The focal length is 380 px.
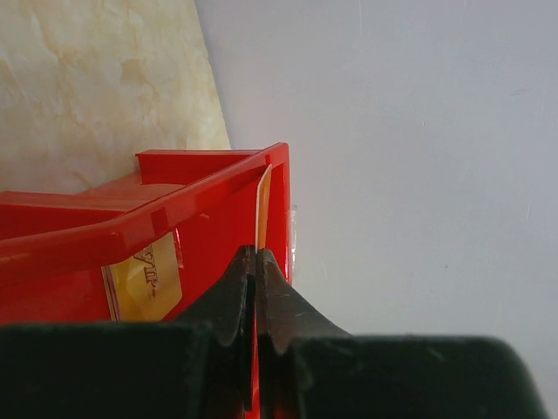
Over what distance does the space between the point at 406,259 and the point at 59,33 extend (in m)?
0.321

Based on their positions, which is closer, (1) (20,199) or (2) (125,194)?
(1) (20,199)

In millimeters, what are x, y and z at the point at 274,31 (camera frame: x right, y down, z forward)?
(-4, -126, 267)

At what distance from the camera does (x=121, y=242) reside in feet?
0.299

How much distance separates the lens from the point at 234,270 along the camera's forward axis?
0.374 feet

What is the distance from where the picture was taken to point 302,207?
1.170 ft

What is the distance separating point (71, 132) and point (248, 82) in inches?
6.34

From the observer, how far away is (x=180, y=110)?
249 mm

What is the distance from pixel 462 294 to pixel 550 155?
15.4 centimetres

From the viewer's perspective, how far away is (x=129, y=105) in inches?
7.94

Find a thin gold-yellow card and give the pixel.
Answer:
(262, 205)

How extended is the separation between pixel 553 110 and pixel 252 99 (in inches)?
8.10

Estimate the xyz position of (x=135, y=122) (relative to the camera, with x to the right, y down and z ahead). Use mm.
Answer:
(-81, -49, 207)

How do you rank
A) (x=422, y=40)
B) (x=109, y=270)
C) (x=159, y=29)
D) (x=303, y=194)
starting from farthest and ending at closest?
(x=303, y=194) → (x=422, y=40) → (x=159, y=29) → (x=109, y=270)

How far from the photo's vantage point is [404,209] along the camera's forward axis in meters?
0.329

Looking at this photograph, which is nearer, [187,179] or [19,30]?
[19,30]

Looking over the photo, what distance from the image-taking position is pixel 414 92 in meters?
0.268

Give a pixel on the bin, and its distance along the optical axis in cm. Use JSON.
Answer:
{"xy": [52, 236], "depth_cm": 8.5}

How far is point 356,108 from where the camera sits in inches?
11.28
